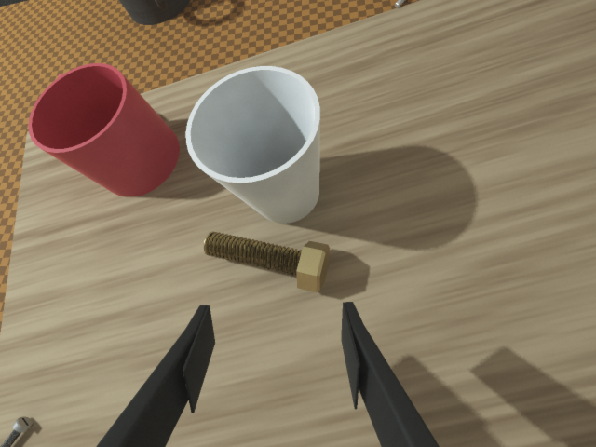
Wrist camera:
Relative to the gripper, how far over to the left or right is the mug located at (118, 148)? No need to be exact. left: 5in
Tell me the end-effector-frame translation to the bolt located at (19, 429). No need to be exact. left: 8in, down: 5in, forward: 1in
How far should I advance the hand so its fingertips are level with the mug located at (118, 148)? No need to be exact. roughly 5in
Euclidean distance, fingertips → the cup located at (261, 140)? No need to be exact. roughly 6in
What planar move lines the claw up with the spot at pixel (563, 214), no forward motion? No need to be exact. right: 8in, up: 1in
